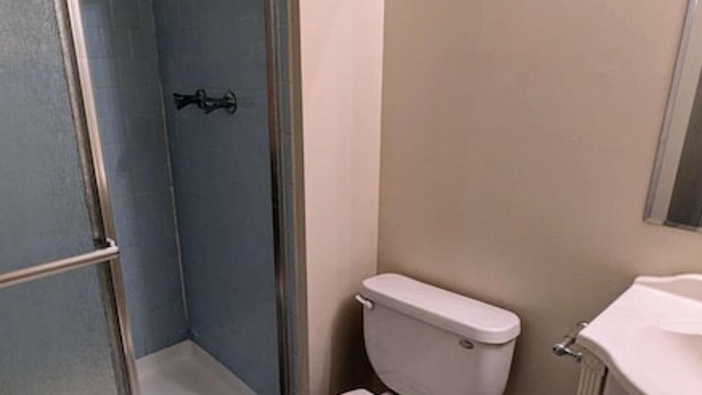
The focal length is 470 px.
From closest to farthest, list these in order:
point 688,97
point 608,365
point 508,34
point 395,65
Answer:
1. point 608,365
2. point 688,97
3. point 508,34
4. point 395,65

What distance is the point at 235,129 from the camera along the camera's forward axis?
1672 millimetres

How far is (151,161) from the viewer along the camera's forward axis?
2.01 meters

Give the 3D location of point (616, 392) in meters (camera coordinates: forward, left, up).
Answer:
(0.86, -0.48, -0.35)

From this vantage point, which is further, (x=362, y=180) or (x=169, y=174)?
(x=169, y=174)

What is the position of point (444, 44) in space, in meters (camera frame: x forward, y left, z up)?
(1.35, -0.26, 0.43)

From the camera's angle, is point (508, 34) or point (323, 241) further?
point (323, 241)

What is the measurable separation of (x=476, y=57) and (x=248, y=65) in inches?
28.5

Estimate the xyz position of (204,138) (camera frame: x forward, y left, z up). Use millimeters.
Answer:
(1837, 585, 232)

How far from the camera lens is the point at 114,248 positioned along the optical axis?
42.8 inches

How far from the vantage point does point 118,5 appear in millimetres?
1825

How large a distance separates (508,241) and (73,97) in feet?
3.75

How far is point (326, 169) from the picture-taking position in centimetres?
142

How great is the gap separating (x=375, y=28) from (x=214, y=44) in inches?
23.9

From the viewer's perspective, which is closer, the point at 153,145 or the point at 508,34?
the point at 508,34

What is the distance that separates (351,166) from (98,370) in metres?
0.91

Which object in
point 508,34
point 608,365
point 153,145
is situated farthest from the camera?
point 153,145

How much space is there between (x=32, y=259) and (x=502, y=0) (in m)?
1.28

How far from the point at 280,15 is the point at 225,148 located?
597 millimetres

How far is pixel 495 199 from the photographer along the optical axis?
4.35 ft

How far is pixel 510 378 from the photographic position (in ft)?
4.55

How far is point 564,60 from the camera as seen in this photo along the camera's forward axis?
1.16 metres

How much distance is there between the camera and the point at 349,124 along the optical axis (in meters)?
1.45
